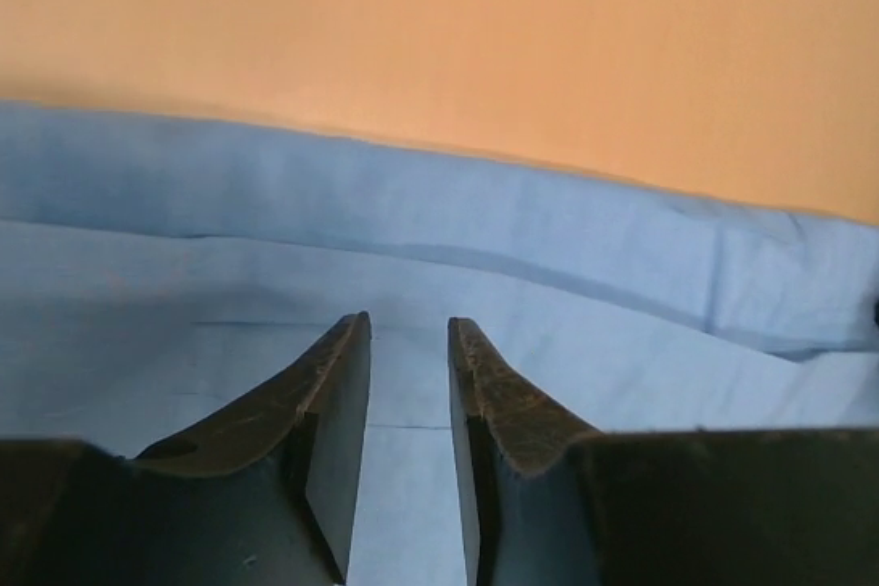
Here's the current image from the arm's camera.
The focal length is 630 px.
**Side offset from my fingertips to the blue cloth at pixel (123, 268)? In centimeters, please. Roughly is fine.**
7 centimeters left.

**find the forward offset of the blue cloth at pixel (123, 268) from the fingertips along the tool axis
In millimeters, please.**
14 millimeters.

